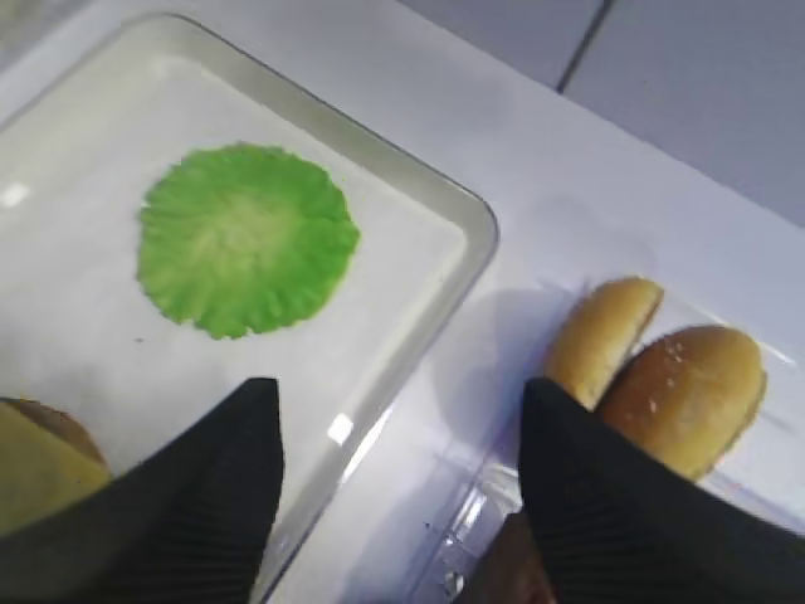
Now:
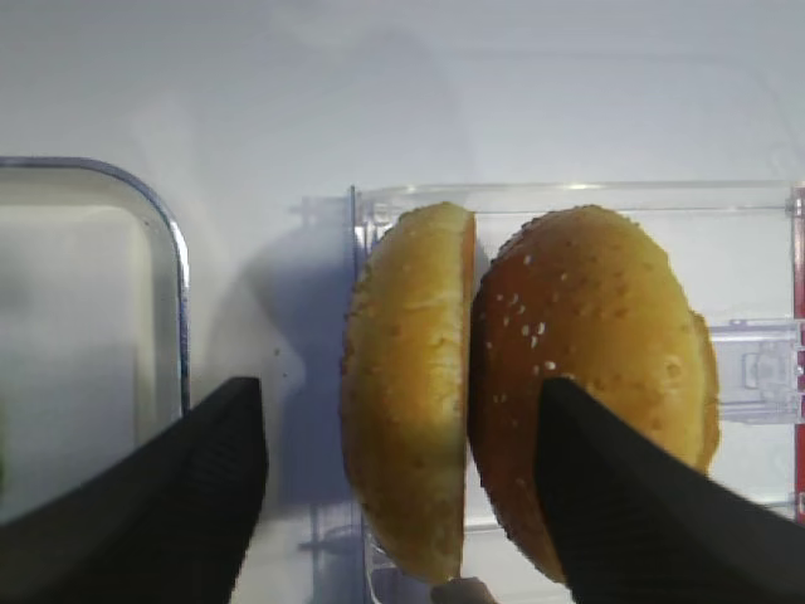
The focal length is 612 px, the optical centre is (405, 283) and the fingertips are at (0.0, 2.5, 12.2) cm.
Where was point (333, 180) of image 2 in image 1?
[568, 275]
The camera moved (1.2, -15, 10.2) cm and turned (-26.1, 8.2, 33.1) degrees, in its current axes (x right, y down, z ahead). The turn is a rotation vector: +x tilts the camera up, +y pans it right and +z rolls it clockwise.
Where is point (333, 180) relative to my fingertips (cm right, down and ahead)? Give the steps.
Match in image 1: (568, 275)
Lens distortion: small
With the camera's turn undone = (568, 275) rotated by (26.1, -8.2, -33.1) degrees = (377, -85)
Disparity in y = -85 - 180 = -265 px
Pixels from centre = -85 - 283 = -368 px
Depth = (focal length * move down - pixels from centre * move ahead) / disparity = (612 * (-15) - (-368) * 10.2) / (-265) = (-9180 - (-3753.6)) / (-265) = -5426.4 / (-265) = 20.5 cm
Right of the camera = (x - centre x) * depth / focal length = (333 - 405) * 20.5 / 612 = -2.4 cm
Down from the camera = (y - centre y) * depth / focal length = (180 - 283) * 20.5 / 612 = -3.5 cm
From the fingertips = (right, down, depth) - fingertips = (-2.4, -3.5, 20.5) - (0.0, 2.5, 12.2) = (-2.4, -6.0, 8.3) cm
Between the fingers? no
